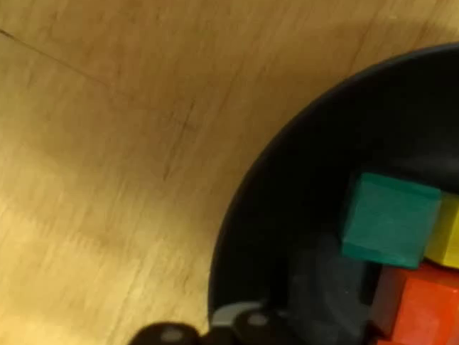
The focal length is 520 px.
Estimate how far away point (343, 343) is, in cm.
23.5
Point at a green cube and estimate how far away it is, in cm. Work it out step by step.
Position in the image: (391, 214)
Edge pixels: (347, 212), (431, 231)
Span in the image = √((431 − 347)² + (231 − 212)²) = 86 px
True span ≈ 3.3 cm
Distance = focal length × true span / span in the image = 520 × 3.3 / 86 = 20.0 cm
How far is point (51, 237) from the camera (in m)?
0.229
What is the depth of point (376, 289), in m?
0.227
